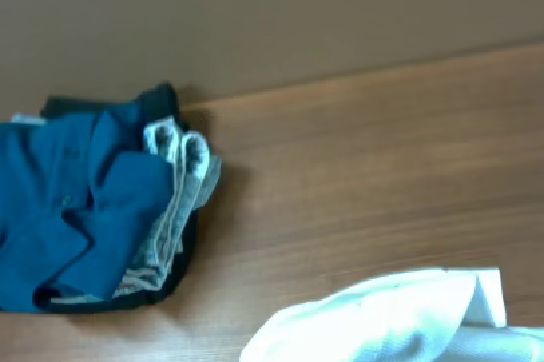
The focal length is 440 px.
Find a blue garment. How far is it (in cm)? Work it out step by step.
Location: (67, 193)
Edge pixels: (0, 308), (106, 109)
Size in pixels = √((106 - 0)² + (308 - 109)²) = 225 px
True size ≈ 21.9 cm
Distance from the camera = focal length · true size / size in pixels = 440 · 21.9 / 225 = 42.8 cm
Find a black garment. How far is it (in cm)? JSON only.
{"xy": [159, 99], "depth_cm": 52.7}
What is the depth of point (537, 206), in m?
0.445
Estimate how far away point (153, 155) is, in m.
0.431
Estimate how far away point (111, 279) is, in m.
0.391
